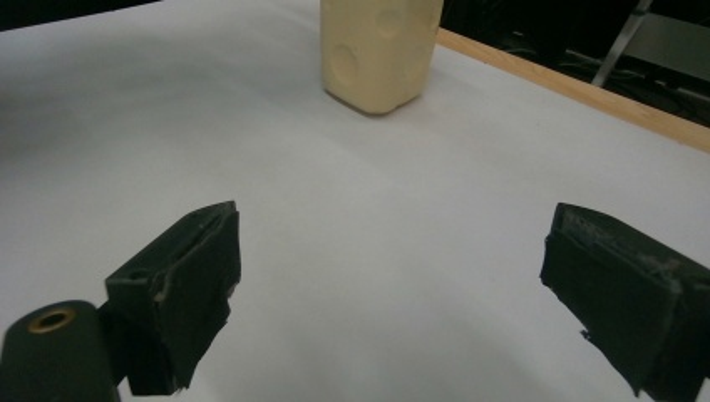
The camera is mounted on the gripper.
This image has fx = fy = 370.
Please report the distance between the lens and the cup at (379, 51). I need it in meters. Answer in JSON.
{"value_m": 0.279}

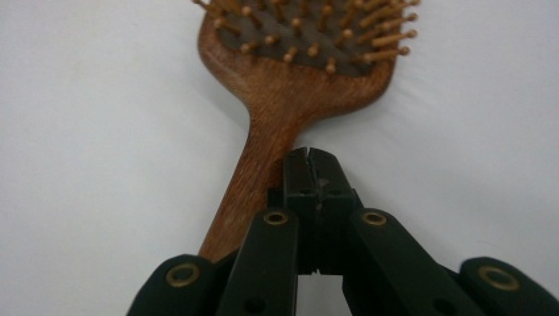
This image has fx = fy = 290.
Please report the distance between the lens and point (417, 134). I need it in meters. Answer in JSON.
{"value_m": 0.121}

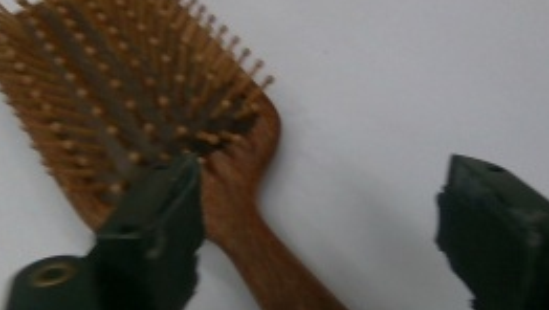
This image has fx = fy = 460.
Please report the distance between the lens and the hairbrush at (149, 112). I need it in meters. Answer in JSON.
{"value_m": 0.158}

